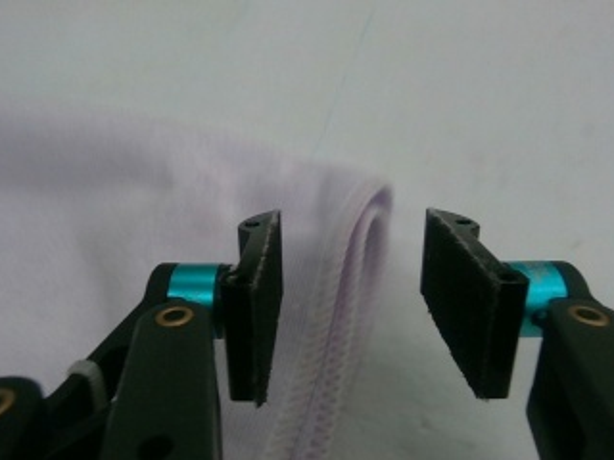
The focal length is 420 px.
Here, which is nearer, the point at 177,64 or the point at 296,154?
the point at 296,154

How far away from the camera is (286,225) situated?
13.8 cm

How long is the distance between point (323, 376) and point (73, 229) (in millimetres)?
107

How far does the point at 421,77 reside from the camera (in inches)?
7.20

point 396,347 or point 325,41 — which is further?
point 325,41

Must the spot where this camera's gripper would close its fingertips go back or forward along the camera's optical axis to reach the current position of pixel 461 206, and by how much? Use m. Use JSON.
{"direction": "forward", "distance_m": 0.031}

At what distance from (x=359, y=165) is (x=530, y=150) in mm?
64

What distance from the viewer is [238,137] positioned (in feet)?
0.567

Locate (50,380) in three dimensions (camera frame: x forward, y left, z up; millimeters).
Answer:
(110, 68, -40)

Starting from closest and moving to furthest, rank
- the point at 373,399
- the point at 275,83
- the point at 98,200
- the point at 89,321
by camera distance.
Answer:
the point at 373,399
the point at 89,321
the point at 98,200
the point at 275,83

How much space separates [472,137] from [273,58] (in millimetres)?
101

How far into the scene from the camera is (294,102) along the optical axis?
18.1cm

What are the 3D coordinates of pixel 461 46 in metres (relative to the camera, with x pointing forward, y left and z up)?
(0.192, -0.072, 0.085)

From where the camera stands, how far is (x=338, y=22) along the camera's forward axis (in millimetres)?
212

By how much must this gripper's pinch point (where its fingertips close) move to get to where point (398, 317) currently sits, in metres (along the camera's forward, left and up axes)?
(0.012, -0.017, -0.018)

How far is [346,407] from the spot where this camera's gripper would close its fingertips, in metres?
0.039

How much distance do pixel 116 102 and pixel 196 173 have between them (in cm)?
6.6

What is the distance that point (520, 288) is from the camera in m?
0.067

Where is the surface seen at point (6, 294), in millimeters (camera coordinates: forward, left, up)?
(141, 102, -22)

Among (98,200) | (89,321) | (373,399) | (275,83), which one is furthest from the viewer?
(275,83)

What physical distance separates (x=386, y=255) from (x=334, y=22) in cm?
14.3

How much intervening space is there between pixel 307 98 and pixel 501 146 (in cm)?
8.2

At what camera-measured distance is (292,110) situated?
179 mm

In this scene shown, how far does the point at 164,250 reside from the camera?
145mm

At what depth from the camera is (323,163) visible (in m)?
0.159

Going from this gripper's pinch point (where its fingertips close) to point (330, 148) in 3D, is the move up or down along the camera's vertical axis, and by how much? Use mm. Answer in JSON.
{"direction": "up", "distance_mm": 41}

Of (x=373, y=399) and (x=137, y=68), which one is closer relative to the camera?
(x=373, y=399)
